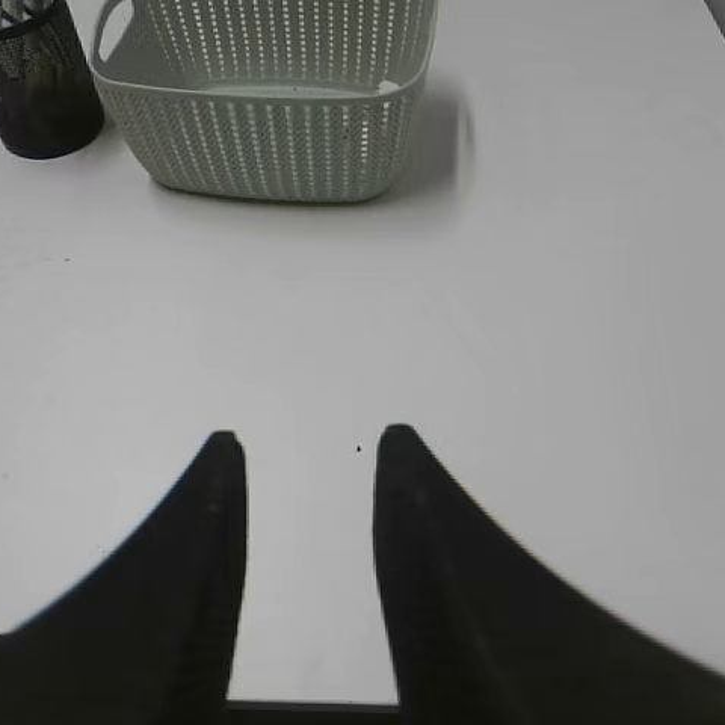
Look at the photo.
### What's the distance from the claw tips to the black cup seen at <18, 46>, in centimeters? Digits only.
44.1

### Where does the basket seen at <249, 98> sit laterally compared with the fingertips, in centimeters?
2.7 left

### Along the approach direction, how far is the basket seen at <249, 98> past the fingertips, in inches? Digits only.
12.7

